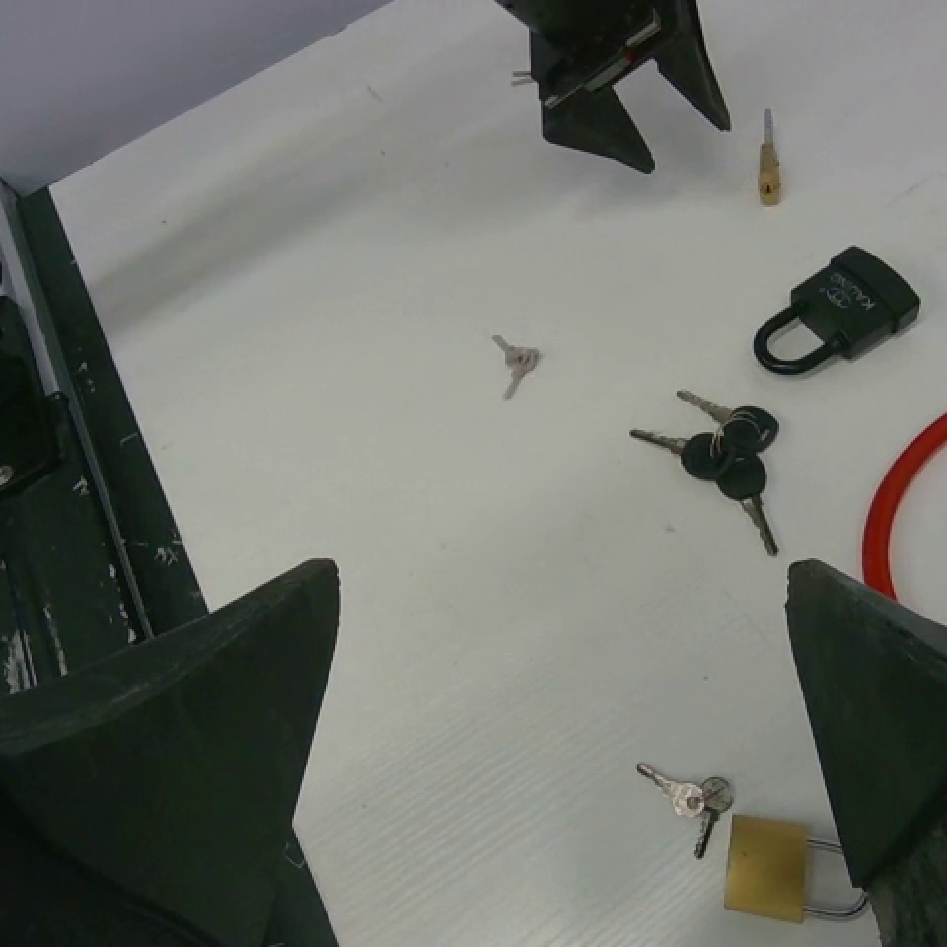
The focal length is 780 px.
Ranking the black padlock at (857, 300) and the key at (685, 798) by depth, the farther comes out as the black padlock.
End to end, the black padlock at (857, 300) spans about 8.9 centimetres.
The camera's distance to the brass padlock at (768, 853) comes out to 31.6 centimetres.
